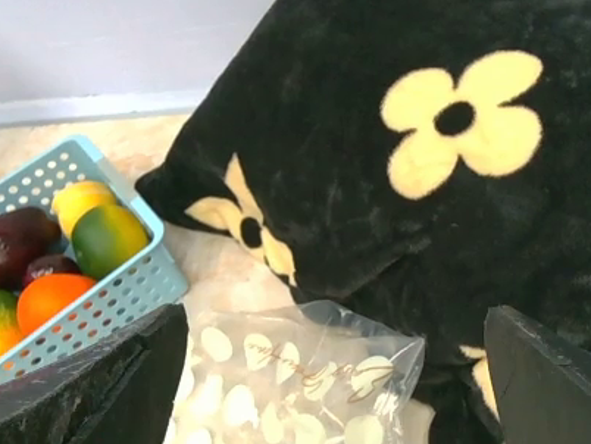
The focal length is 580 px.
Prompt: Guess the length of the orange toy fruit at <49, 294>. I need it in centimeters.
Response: About 5.8 cm.

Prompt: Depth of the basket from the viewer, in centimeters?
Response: About 50.2 cm.

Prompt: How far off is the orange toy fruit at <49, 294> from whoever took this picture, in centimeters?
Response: About 47.9 cm.

